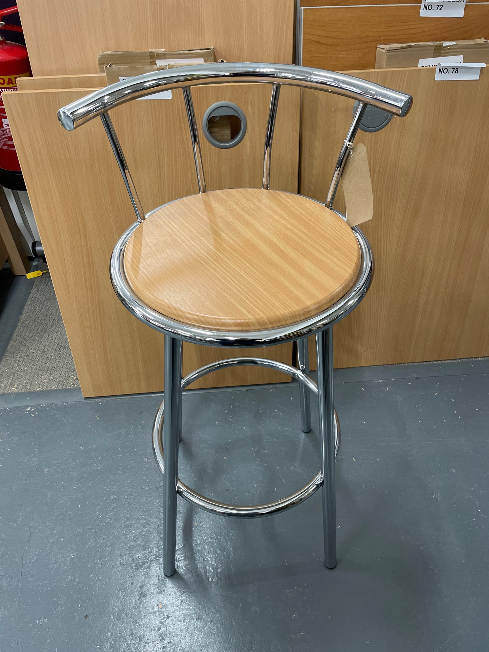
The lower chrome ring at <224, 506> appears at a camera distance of one hundred thirty-one centimetres.
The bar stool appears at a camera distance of one hundred eight centimetres.
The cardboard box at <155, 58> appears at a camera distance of one hundred thirty-four centimetres.
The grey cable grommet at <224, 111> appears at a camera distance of one hundred thirty-nine centimetres.
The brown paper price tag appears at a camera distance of one hundred sixteen centimetres.
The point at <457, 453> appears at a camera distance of one hundred sixty-six centimetres.
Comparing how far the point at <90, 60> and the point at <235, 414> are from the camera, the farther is the point at <235, 414>.
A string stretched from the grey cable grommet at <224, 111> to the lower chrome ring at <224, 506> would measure seventy-five centimetres.
